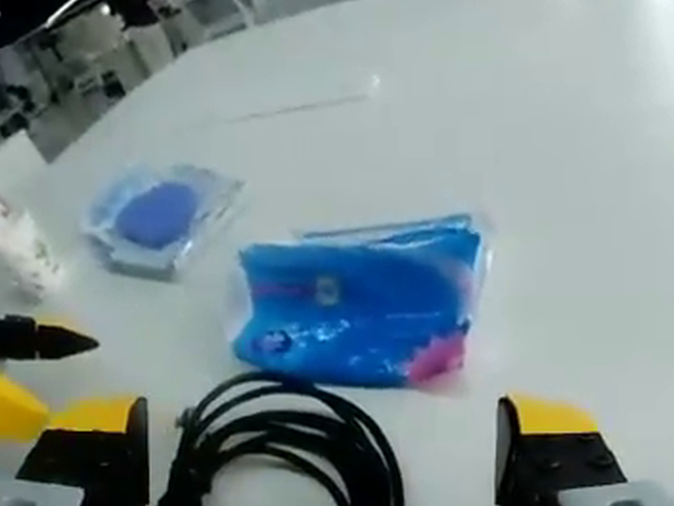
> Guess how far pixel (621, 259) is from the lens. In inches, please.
7.4 in
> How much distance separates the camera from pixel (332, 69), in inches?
20.5 in
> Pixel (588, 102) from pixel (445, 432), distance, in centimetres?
30.5 cm
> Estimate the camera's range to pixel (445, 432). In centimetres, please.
16.4 cm
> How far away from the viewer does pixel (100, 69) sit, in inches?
144.9 in
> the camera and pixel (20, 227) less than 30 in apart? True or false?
True
